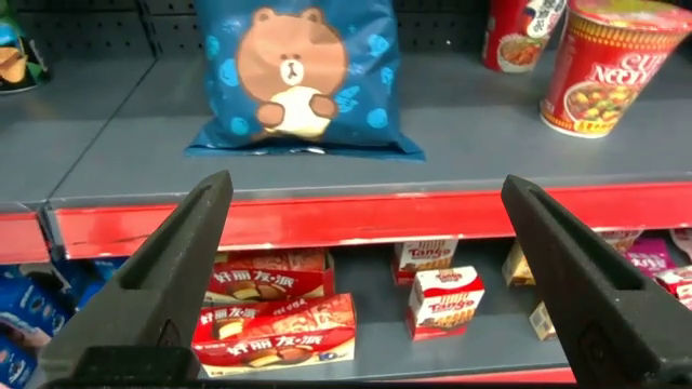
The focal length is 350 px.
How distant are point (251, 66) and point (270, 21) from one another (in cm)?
3.8

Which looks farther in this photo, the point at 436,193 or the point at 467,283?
the point at 467,283

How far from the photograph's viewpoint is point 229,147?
318 mm

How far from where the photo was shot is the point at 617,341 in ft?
0.234

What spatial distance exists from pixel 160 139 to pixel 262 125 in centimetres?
12.0

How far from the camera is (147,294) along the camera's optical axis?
74 millimetres

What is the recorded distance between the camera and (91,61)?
47.3 centimetres

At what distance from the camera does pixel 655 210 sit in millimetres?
310

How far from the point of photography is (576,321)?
0.085 metres

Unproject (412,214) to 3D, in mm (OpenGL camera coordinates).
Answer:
(57, -16, -292)

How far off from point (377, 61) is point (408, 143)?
82mm

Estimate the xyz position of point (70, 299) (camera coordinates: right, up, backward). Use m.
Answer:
(-0.509, -0.195, -0.651)

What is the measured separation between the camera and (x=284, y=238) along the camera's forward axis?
0.950 feet

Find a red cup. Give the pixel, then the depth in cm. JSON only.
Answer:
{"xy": [611, 65], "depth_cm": 29.3}

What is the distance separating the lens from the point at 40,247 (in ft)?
0.914

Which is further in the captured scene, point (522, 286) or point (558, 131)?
point (522, 286)

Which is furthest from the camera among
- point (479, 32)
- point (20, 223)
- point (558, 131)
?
point (479, 32)

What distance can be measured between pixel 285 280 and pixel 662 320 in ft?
1.885
